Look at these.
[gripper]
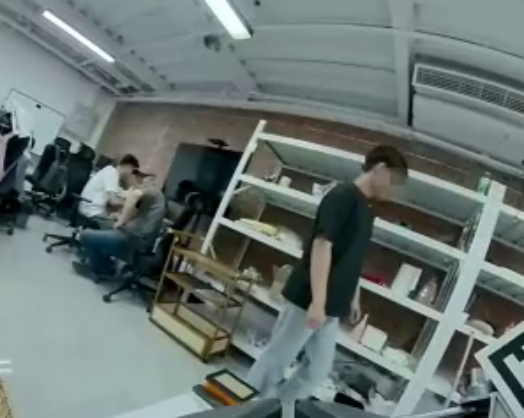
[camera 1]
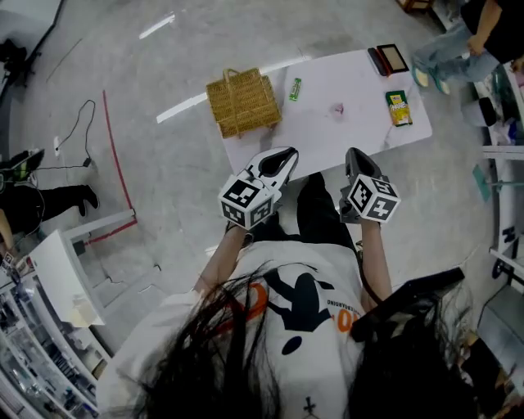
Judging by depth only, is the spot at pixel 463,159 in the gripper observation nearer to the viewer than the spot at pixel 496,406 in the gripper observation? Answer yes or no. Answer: No.
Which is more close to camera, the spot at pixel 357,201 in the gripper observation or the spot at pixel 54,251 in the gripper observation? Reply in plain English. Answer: Of the spot at pixel 357,201 in the gripper observation and the spot at pixel 54,251 in the gripper observation, the shallower in depth is the spot at pixel 357,201 in the gripper observation.
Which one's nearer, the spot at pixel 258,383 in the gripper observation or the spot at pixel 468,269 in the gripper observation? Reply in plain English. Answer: Of the spot at pixel 468,269 in the gripper observation and the spot at pixel 258,383 in the gripper observation, the one nearer the lens is the spot at pixel 258,383 in the gripper observation.
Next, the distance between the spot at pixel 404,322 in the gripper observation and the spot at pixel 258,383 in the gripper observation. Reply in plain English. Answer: A straight line from the spot at pixel 404,322 in the gripper observation to the spot at pixel 258,383 in the gripper observation would be 1.47 metres long.
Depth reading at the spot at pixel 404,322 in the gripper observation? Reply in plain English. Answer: As far as I can tell, the spot at pixel 404,322 in the gripper observation is 1.91 metres from the camera.
